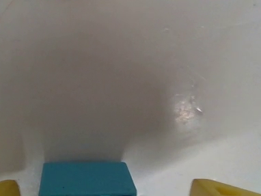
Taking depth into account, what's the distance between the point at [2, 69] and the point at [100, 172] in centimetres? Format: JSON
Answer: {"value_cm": 5.0}
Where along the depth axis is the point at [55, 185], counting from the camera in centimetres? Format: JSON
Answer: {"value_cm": 8.5}
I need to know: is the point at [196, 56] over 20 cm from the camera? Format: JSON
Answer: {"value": false}
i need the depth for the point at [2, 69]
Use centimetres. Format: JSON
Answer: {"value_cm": 8.8}
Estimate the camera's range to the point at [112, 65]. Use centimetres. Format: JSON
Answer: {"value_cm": 9.7}
